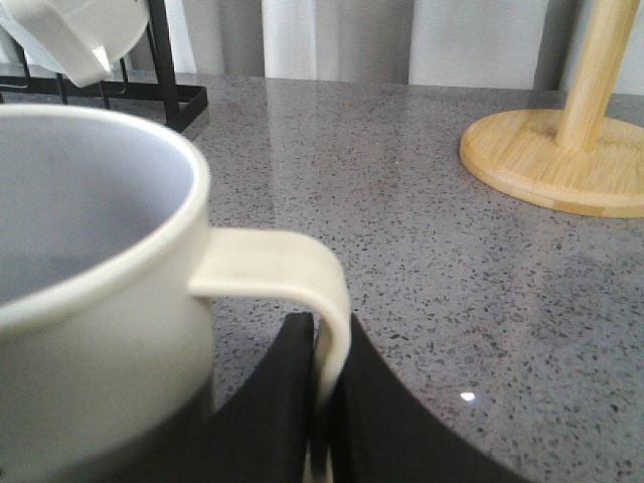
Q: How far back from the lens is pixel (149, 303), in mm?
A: 69
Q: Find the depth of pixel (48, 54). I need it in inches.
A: 9.5
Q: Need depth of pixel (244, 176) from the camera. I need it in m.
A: 0.301
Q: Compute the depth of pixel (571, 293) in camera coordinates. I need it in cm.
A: 21.0
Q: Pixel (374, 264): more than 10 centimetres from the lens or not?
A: Yes
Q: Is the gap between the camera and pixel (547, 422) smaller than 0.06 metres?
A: No
